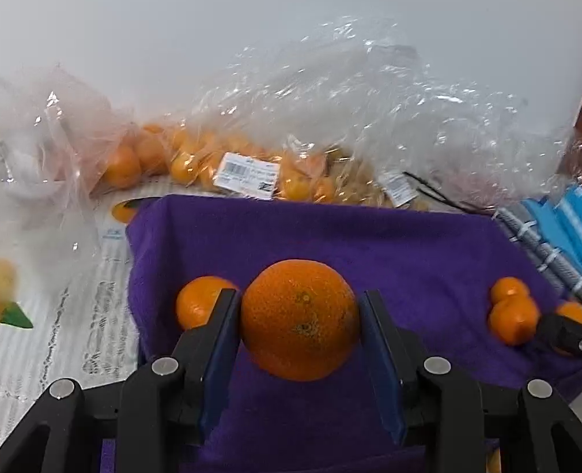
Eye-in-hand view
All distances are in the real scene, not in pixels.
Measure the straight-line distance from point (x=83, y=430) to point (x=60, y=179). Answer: Roughly 19.1 centimetres.
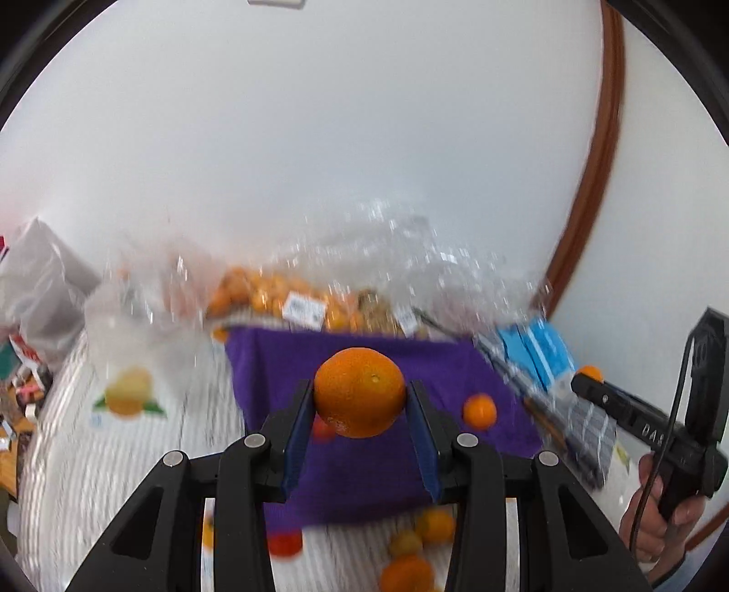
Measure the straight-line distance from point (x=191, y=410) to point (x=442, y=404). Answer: Roughly 28.9 centimetres.
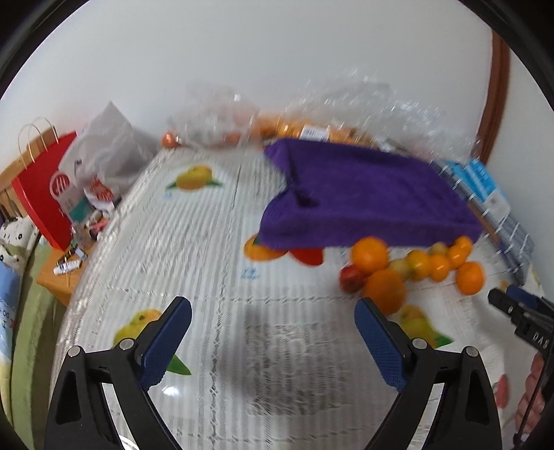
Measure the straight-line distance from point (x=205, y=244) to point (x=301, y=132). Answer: Roughly 31.6 centimetres.
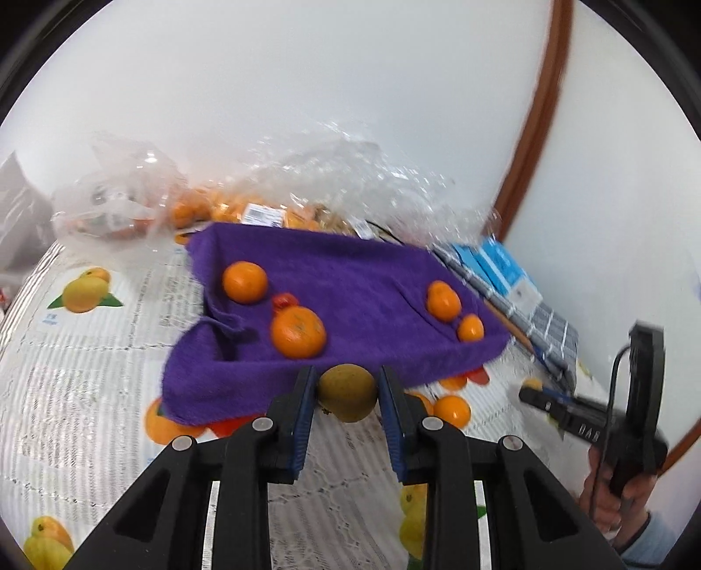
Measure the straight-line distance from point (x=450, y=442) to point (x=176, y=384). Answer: Roughly 14.2 centimetres.
